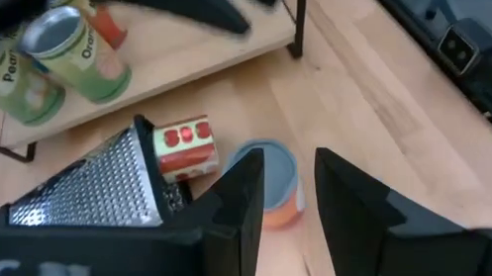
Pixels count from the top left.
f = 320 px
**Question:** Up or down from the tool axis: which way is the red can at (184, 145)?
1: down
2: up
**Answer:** 1

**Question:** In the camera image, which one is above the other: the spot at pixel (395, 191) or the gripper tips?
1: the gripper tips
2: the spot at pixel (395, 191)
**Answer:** 1

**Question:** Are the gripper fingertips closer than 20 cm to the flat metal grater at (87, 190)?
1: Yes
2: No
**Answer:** 2

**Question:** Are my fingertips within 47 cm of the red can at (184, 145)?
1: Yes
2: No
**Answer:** 1

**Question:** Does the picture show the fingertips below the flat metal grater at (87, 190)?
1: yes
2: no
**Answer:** 2

